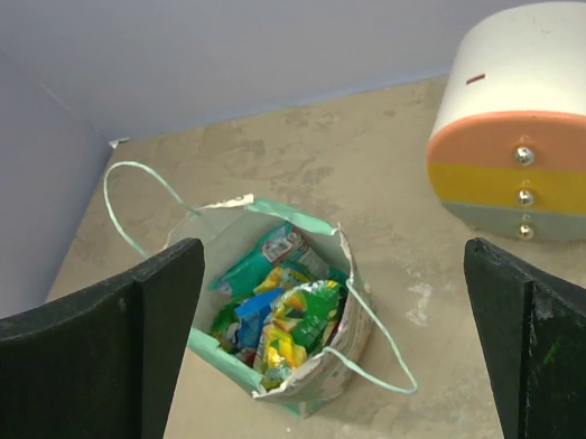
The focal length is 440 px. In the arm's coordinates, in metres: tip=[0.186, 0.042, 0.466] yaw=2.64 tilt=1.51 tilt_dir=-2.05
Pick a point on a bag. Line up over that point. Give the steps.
Bag: at (229, 227)
Where the gripper would land: (478, 427)
Error right in the picture ≈ -0.224 m
Error up in the picture ≈ 0.193 m
Picture right, in the arm's axes = (cos(yaw), sin(yaw)) = (cos(2.64), sin(2.64)) = (-0.877, 0.481)
Picture up, in the arm's axes = (-sin(yaw), cos(yaw)) = (-0.481, -0.877)
Move = error right * picture right + error up * picture up = -0.224 * (-0.877, 0.481) + 0.193 * (-0.481, -0.877) = (0.104, -0.277) m
New position = tip + move = (0.186, 0.042) + (0.104, -0.277) = (0.290, -0.235) m
Length of the move = sqrt(0.104^2 + (-0.277)^2) = 0.296 m
Already lined up (within 0.02 m)? 0.296 >= 0.02, so no
